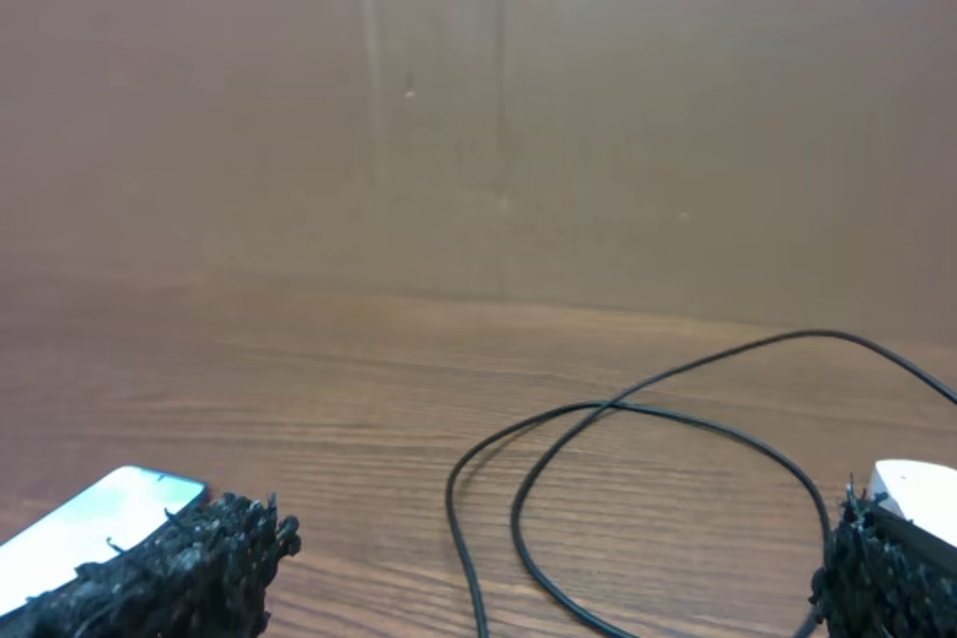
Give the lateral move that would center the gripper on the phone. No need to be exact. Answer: 26 cm to the left
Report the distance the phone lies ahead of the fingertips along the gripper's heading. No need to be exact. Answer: 18 cm
